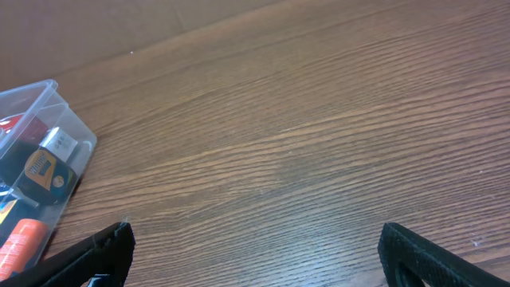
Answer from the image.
- how much to move the arm left or right and up or down so it lines up with the orange tube
I need it in mm.
- The planar move that aligns the end effector with the orange tube is 234 millimeters left and 132 millimeters down.
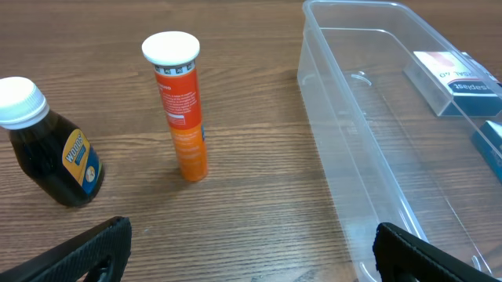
- how much to move the arm left or right and up or down so it lines up with the white cap at pixel [23, 102]
I need it in mm.
- The planar move that aligns the end effector with the white cap at pixel [23, 102] is 140 millimeters left and 26 millimeters up.
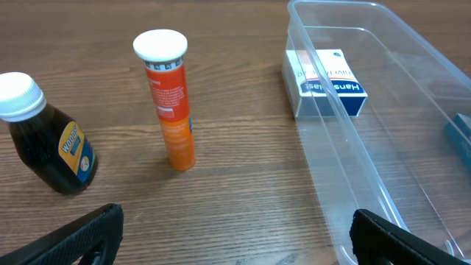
- how much to move the arm left or right and up or down so it lines up with the white cap at pixel [22, 96]
I need it in mm.
- The planar move that aligns the end effector with the white cap at pixel [22, 96] is 140 millimeters left and 26 millimeters up.
